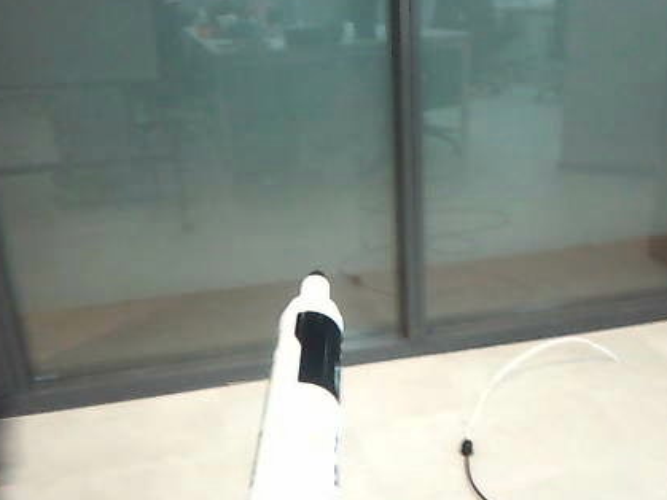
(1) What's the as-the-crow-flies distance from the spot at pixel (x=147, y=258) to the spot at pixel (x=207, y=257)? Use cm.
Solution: 14.2 cm
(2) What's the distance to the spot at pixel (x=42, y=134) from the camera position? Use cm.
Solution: 160.7 cm
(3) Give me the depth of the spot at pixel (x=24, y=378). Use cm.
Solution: 171.7 cm
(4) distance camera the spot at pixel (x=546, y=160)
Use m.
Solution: 1.943 m
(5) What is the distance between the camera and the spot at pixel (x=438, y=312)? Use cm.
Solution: 200.8 cm
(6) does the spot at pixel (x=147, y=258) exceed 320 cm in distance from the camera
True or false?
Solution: false
